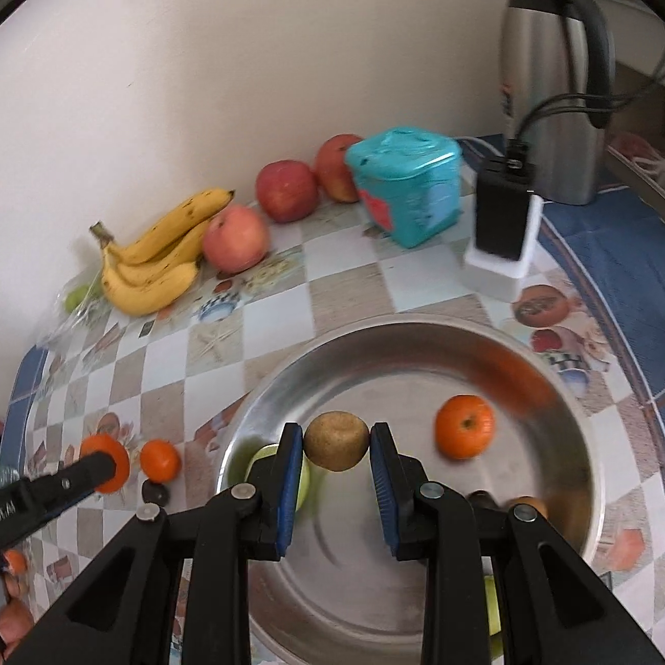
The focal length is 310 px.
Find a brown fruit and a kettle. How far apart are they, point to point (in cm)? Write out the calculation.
Brown fruit: at (335, 439), depth ~ 12.2 cm
Kettle: at (565, 144), depth ~ 19.4 cm
Difference in the image plane ~ 33.3 cm
Depth difference = 19.4 - 12.2 = 7.2 cm
Total distance = sqrt(difference in the image plane**2 + depth difference**2) = sqrt(33.3**2 + 7.2**2) = 34.1 cm
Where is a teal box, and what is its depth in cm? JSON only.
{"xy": [406, 169], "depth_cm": 19.6}
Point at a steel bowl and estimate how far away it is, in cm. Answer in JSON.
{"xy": [338, 601], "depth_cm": 14.9}
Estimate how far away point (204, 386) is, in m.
0.261
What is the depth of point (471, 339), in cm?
17.9
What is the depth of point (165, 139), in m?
0.295
